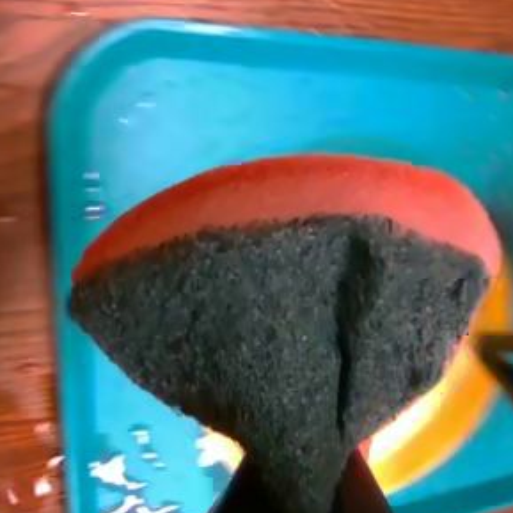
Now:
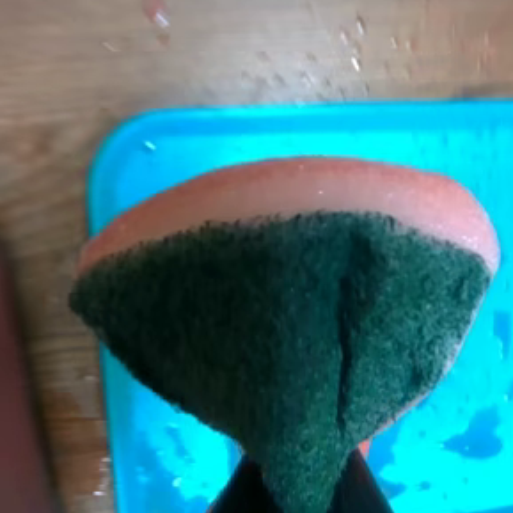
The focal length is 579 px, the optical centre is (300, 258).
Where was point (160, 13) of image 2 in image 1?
out of view
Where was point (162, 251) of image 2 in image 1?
on the gripper
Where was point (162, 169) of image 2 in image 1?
[139, 101]
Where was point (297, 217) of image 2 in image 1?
moved
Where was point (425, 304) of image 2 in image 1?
on the gripper
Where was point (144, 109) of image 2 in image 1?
[126, 13]
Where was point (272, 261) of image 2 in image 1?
moved
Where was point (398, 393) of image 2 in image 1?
on the gripper
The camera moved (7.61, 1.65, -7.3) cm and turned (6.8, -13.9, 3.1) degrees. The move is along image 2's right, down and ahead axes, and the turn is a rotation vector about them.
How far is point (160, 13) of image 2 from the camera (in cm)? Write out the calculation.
In image 1: out of view, so can't triangulate
Depth by eye ≈ 34.0 cm
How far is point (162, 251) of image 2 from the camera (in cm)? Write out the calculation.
In image 1: it moves with the camera, so can't triangulate
Depth by eye ≈ 6.7 cm
